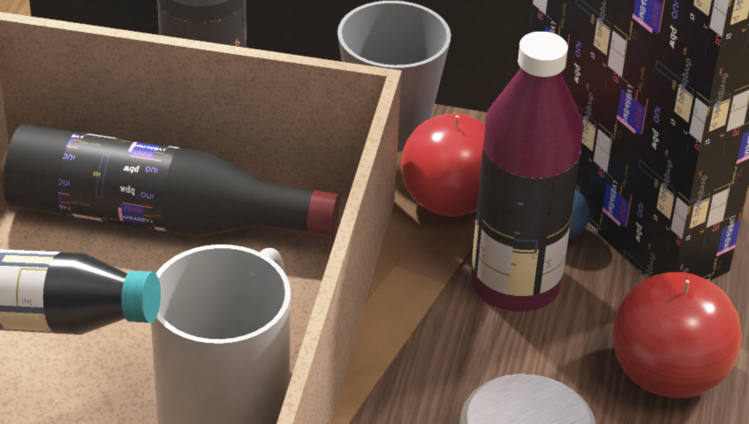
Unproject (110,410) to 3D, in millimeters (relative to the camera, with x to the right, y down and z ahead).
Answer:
(-169, 127, 1168)

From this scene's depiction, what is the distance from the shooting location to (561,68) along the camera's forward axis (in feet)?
3.753

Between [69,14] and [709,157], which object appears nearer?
[709,157]

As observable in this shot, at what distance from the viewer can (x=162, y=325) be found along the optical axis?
107.6 cm

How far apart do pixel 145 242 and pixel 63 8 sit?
56.3 centimetres

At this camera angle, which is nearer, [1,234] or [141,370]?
[141,370]

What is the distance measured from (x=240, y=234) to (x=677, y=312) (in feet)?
1.062

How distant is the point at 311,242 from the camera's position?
4.242ft

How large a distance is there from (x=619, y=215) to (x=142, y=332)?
0.343m

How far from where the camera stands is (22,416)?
116.2 centimetres

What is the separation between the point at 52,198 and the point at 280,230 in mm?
162

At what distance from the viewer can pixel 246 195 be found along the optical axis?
1.260m

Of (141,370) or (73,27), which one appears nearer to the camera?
(141,370)

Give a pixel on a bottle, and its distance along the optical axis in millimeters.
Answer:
[71,293], 1057 millimeters

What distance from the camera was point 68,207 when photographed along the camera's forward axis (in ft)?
4.180

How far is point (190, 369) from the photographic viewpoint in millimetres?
1083

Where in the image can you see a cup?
(400, 45)

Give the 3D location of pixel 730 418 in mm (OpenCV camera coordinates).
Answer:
(232, 134, 1188)

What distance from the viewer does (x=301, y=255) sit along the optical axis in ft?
4.207
